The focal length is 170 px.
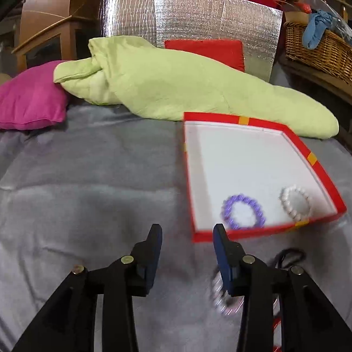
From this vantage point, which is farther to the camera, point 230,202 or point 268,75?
point 268,75

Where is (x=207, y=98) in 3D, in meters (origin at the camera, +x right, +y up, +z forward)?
(0.068, 0.180, 0.346)

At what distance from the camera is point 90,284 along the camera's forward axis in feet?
0.20

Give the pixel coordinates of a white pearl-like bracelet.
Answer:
(296, 202)

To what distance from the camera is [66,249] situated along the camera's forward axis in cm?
15.9

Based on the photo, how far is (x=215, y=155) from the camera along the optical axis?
276 millimetres

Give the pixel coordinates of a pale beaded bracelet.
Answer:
(219,298)

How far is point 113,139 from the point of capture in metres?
0.33

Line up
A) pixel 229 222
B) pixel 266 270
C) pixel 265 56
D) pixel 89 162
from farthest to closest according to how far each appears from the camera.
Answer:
pixel 265 56, pixel 89 162, pixel 229 222, pixel 266 270

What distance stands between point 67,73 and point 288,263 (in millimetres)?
580

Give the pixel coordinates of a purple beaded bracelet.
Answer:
[243,211]

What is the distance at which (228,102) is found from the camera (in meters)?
0.35

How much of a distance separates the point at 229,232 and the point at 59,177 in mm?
285

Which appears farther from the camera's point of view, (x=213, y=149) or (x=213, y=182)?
(x=213, y=149)

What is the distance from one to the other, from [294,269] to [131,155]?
0.916 feet

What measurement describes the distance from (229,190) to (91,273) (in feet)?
0.65

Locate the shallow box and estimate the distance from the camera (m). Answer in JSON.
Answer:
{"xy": [319, 165], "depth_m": 0.236}

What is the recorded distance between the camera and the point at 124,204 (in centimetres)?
21.2

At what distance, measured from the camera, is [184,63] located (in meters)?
0.32

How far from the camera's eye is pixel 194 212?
0.655ft

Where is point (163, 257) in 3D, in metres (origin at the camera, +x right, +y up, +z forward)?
(-0.014, -0.086, 0.163)
